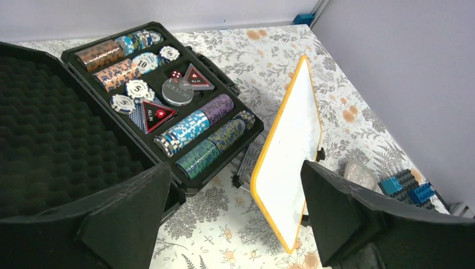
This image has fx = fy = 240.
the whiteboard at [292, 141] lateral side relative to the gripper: Right.
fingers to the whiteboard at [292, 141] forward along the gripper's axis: 16.6 cm.
